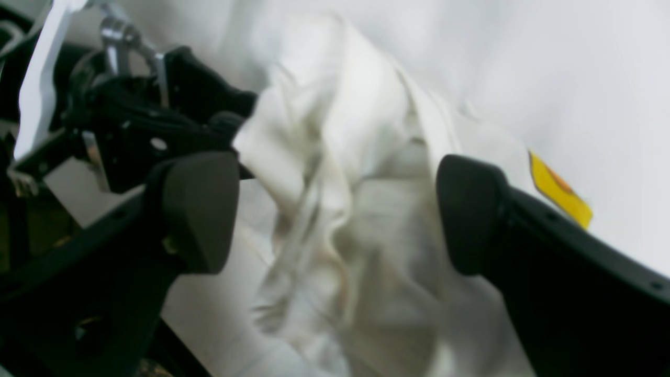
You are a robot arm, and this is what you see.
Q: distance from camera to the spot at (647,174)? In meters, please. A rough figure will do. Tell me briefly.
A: The camera is 0.19 m from the spot at (647,174).
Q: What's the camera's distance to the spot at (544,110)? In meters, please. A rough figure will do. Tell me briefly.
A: That's 0.21 m.
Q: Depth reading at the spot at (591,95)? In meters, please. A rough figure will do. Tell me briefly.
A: Estimated at 0.21 m.
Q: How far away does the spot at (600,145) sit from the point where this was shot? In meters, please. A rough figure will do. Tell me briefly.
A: The depth is 0.20 m.
